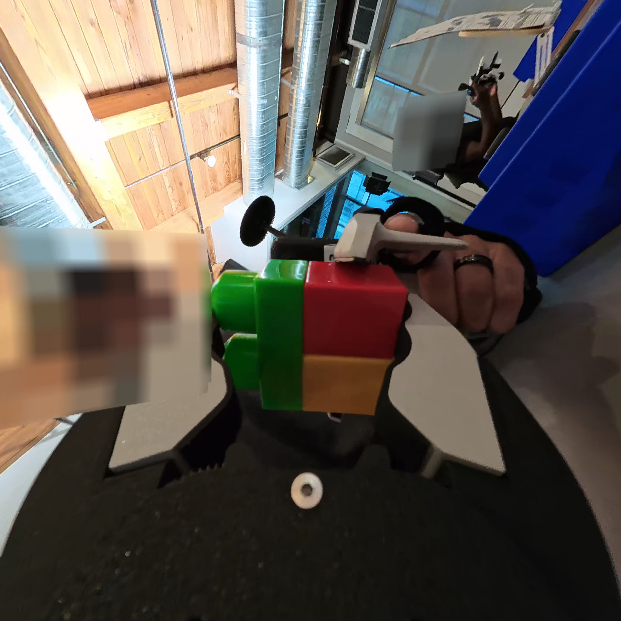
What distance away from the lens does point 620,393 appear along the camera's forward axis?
5.56 inches

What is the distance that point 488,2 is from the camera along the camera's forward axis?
3196 millimetres

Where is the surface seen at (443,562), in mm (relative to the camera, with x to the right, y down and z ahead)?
(21, 40, 41)

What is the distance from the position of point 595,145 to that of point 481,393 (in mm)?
247

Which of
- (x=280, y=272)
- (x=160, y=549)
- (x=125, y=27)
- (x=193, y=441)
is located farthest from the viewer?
(x=125, y=27)

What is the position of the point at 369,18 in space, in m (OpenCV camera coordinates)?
(0.738, -3.628, 3.241)

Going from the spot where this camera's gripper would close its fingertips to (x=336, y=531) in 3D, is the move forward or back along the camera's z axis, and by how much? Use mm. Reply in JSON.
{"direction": "back", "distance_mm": 99}

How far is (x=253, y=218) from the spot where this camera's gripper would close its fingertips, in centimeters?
192.9

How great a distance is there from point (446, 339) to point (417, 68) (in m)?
5.569

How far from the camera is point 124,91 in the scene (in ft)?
7.068

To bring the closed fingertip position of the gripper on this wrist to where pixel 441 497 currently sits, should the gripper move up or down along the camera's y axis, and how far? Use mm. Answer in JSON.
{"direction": "down", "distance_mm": 44}

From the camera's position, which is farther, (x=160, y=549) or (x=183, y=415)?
(x=183, y=415)

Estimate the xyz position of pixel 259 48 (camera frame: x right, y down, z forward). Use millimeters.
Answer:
(-443, -2277, 2266)

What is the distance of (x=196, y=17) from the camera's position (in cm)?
231.0

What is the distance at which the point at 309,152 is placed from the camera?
3674mm

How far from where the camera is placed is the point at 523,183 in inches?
8.77

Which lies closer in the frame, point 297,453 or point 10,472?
point 297,453

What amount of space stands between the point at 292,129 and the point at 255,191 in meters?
0.924

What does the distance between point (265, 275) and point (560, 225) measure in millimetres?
283

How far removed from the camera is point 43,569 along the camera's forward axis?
0.141 feet

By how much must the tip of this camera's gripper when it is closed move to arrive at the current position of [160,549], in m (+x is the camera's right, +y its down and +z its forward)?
(-0.024, 0.048, -0.101)

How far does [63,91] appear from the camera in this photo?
4.733 feet

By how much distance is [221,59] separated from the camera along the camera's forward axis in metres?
2.700

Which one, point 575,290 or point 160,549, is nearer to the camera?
point 160,549

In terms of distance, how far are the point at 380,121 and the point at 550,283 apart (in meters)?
5.641

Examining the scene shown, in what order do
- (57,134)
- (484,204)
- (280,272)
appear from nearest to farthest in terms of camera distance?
(280,272), (484,204), (57,134)

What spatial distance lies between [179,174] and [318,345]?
3624mm
